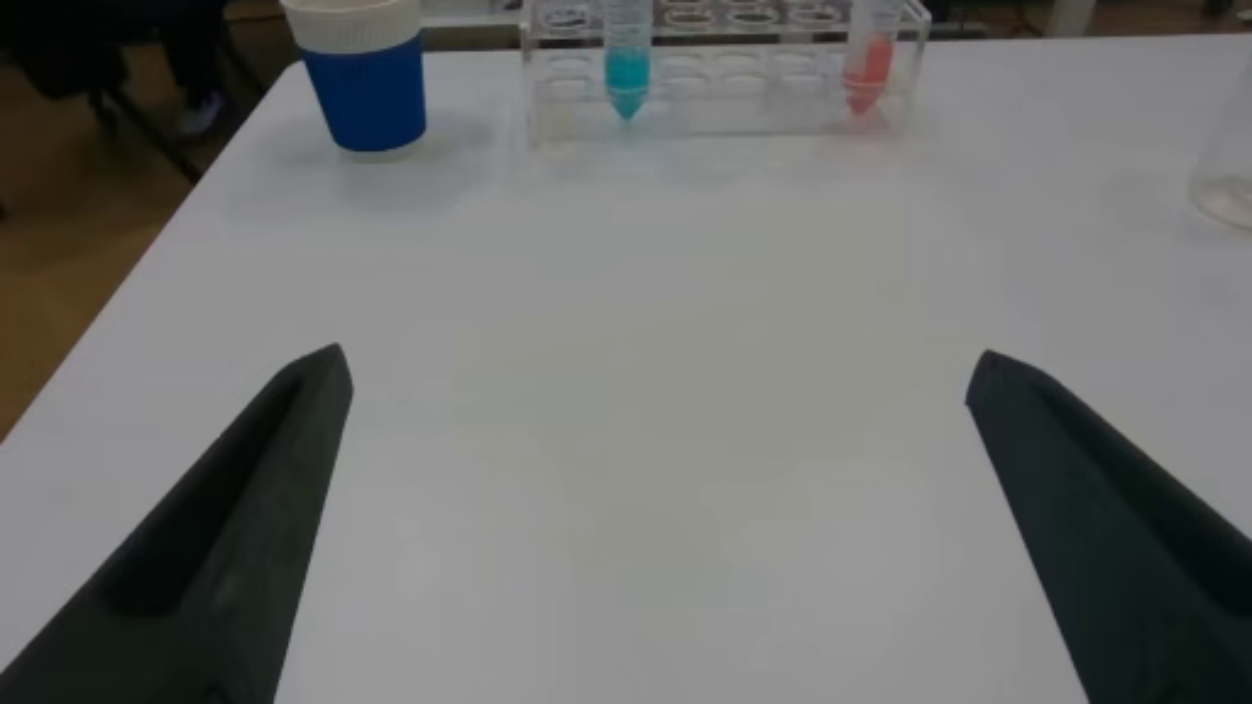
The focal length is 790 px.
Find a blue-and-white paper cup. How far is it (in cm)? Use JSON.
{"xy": [380, 94], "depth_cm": 45.4}
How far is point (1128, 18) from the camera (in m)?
2.72
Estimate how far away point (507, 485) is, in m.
0.29
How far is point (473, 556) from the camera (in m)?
0.27
